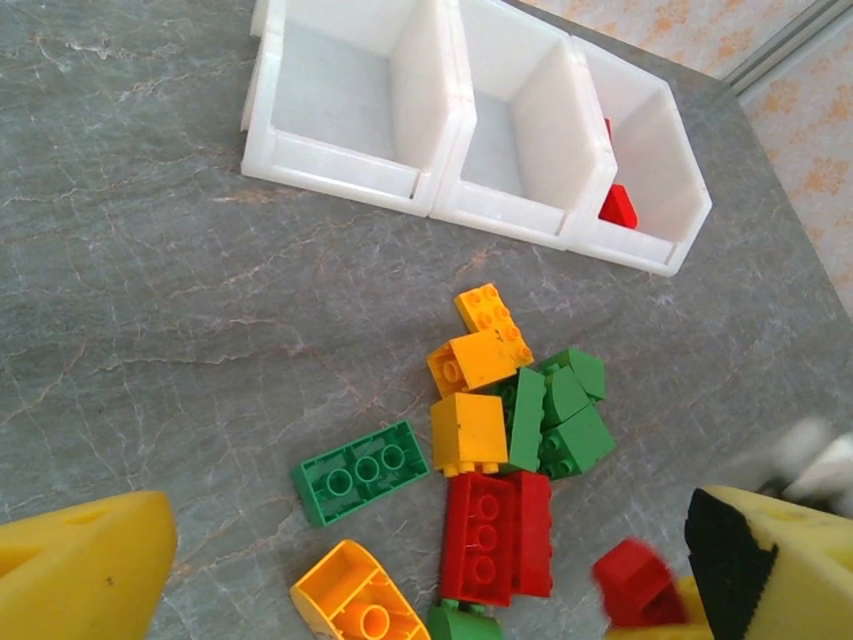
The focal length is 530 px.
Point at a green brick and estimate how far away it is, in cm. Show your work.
Position in the image: (336, 483)
Edges: (301, 499), (418, 448)
Apparent span = √((418 − 301)² + (499 − 448)²) = 128 px
Real span ≈ 6.6 cm
Depth = focal length × real span / apparent span = 530 × 6.6 / 128 = 27.3 cm
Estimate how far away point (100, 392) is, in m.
0.245
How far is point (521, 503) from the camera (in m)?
0.290
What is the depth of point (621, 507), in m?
0.362
